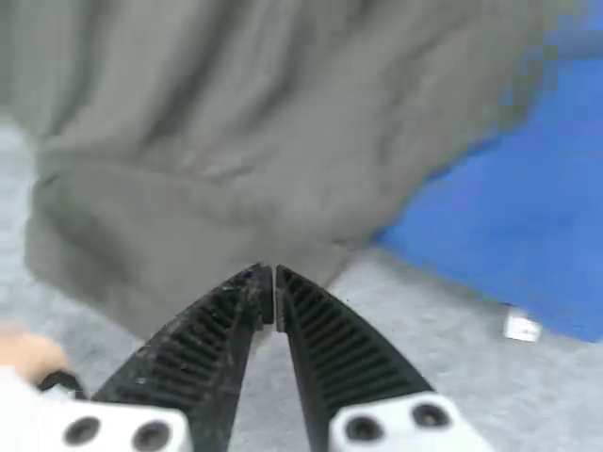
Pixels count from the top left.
Give the depth of the blue shirt near 509,208 relative to the camera.
(a) 27.2 cm
(b) 18.4 cm
Answer: b
Which one is more in the foreground, the surface at 32,347 or the surface at 211,86?
(a) the surface at 32,347
(b) the surface at 211,86
Answer: b
What's the range from the camera to the surface at 415,322?
(a) 23.0 cm
(b) 40.8 cm
Answer: a
Can you measure the blue shirt near 509,208 to the olive shirt near 236,113?
(a) 12.2 cm
(b) 8.2 cm
(c) 5.5 cm
(d) 3.7 cm
Answer: a
How far away does the olive shirt near 236,113 sit from the point where this was shot?
(a) 35.1 cm
(b) 17.2 cm
Answer: b
Range to the surface at 17,160?
(a) 17.0 cm
(b) 24.5 cm
Answer: a
Quick one: the surface at 524,393 or the surface at 186,130, which is farther out from the camera?
(a) the surface at 524,393
(b) the surface at 186,130
Answer: a
From this vantage point, how far off is the surface at 360,58?
(a) 11.1 cm
(b) 17.6 cm
(c) 7.0 cm
Answer: b
